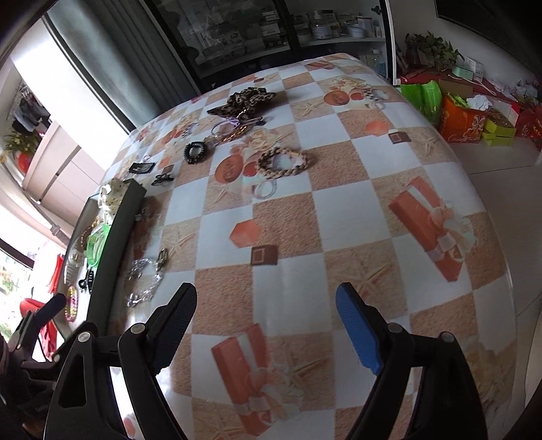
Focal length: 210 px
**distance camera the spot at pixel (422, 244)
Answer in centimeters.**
13.9 centimeters

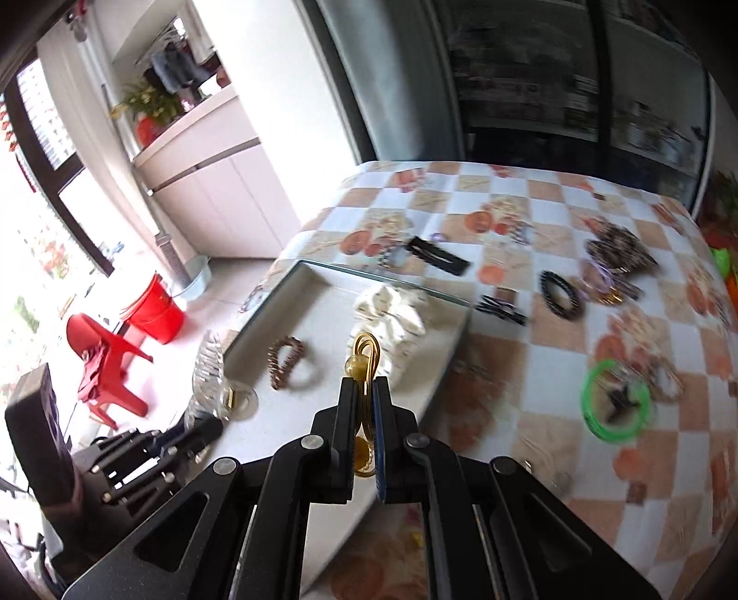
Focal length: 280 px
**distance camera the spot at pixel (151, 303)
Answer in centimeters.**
116.4 centimeters

